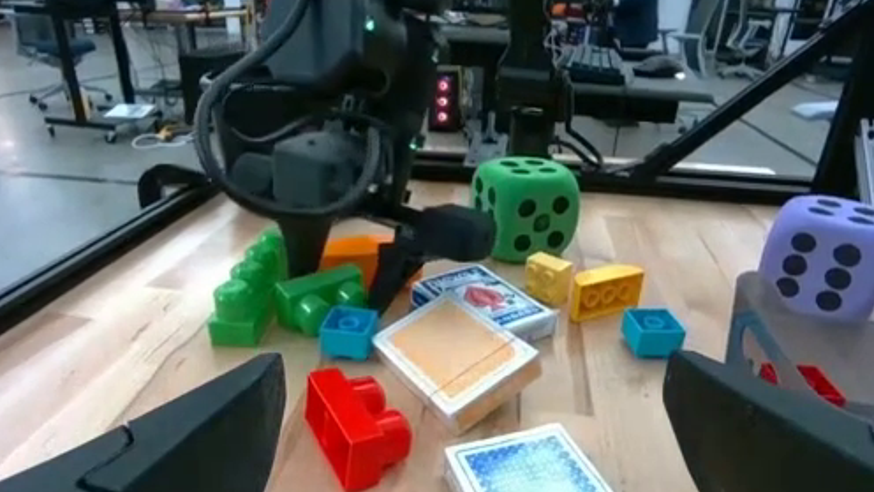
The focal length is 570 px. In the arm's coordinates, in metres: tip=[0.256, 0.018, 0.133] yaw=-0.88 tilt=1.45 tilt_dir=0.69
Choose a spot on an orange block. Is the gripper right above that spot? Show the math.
Orange block: at (355, 251)
Spot straight below the gripper: below the picture
Gap right in the picture ≈ -0.069 m
Gap up in the picture ≈ 0.345 m
Picture right, in the arm's axes = (cos(yaw), sin(yaw)) = (cos(-0.88), sin(-0.88)) = (0.637, -0.771)
Picture up, in the arm's axes = (-sin(yaw), cos(yaw)) = (0.771, 0.637)
Move = gap right × picture right + gap up × picture up = -0.069 × (0.637, -0.771) + 0.345 × (0.771, 0.637) = (0.222, 0.273) m
Target = tip + move = (0.256, 0.018) + (0.222, 0.273) = (0.478, 0.291) m
Distance to move = √(0.222² + 0.273²) = 0.352 m
Lined up (within 0.02 m)? 0.352 ≥ 0.02, so no
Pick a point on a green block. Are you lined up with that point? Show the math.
Green block: at (307, 295)
Spot straight below the gripper: below the picture
Gap right in the picture ≈ -0.095 m
Gap up in the picture ≈ 0.272 m
Picture right, in the arm's axes = (cos(yaw), sin(yaw)) = (cos(-0.88), sin(-0.88)) = (0.637, -0.771)
Picture up, in the arm's axes = (-sin(yaw), cos(yaw)) = (0.771, 0.637)
Move = gap right × picture right + gap up × picture up = -0.095 × (0.637, -0.771) + 0.272 × (0.771, 0.637) = (0.149, 0.247) m
Target = tip + move = (0.256, 0.018) + (0.149, 0.247) = (0.405, 0.265) m
Distance to move = √(0.149² + 0.247²) = 0.288 m
Lined up (within 0.02 m)? 0.288 ≥ 0.02, so no
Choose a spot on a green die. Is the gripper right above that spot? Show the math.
Green die: at (522, 187)
Spot straight below the gripper: below the picture
Gap right in the picture ≈ 0.072 m
Gap up in the picture ≈ 0.383 m
Picture right, in the arm's axes = (cos(yaw), sin(yaw)) = (cos(-0.88), sin(-0.88)) = (0.637, -0.771)
Picture up, in the arm's axes = (-sin(yaw), cos(yaw)) = (0.771, 0.637)
Move = gap right × picture right + gap up × picture up = 0.072 × (0.637, -0.771) + 0.383 × (0.771, 0.637) = (0.341, 0.188) m
Target = tip + move = (0.256, 0.018) + (0.341, 0.188) = (0.597, 0.206) m
Distance to move = √(0.341² + 0.188²) = 0.389 m
Lined up (within 0.02 m)? 0.389 ≥ 0.02, so no
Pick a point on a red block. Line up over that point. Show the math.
Red block: at (362, 431)
Spot straight below the gripper: below the picture
Gap right in the picture ≈ -0.041 m
Gap up in the picture ≈ 0.130 m
Picture right, in the arm's axes = (cos(yaw), sin(yaw)) = (cos(-0.88), sin(-0.88)) = (0.637, -0.771)
Picture up, in the arm's axes = (-sin(yaw), cos(yaw)) = (0.771, 0.637)
Move = gap right × picture right + gap up × picture up = -0.041 × (0.637, -0.771) + 0.130 × (0.771, 0.637) = (0.074, 0.114) m
Target = tip + move = (0.256, 0.018) + (0.074, 0.114) = (0.330, 0.132) m
Distance to move = √(0.074² + 0.114²) = 0.136 m
Already lined up (within 0.02 m)? 0.136 ≥ 0.02, so no
